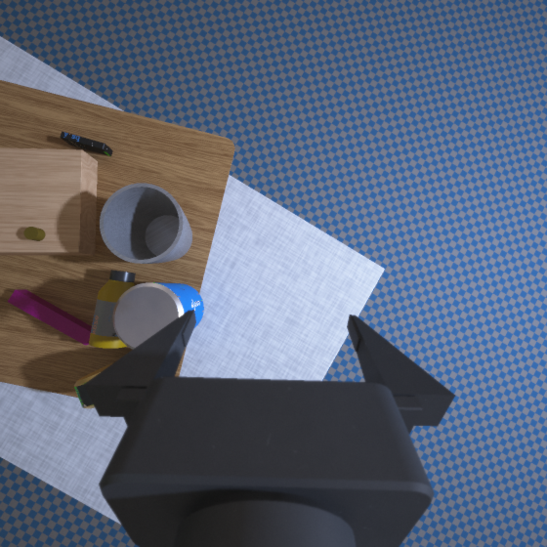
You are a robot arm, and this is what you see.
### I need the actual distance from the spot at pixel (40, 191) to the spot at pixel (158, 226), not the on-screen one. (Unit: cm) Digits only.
15.1

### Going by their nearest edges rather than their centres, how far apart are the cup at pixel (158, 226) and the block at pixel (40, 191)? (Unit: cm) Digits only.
6.2

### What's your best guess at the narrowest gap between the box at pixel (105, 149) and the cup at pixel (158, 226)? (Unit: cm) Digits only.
10.6

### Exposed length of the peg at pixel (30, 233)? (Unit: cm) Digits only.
1.2

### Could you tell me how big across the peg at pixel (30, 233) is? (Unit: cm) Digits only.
1.7

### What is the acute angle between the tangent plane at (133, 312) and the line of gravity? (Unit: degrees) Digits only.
90

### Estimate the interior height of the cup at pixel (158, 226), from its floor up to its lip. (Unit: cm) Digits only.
8.4

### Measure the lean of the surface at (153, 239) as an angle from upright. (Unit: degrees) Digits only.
90

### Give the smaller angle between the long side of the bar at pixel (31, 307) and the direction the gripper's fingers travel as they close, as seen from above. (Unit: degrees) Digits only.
28

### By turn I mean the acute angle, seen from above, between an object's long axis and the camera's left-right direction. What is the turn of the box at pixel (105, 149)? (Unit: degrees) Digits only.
15

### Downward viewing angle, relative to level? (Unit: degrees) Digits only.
86

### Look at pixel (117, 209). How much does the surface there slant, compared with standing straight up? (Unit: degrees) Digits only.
5

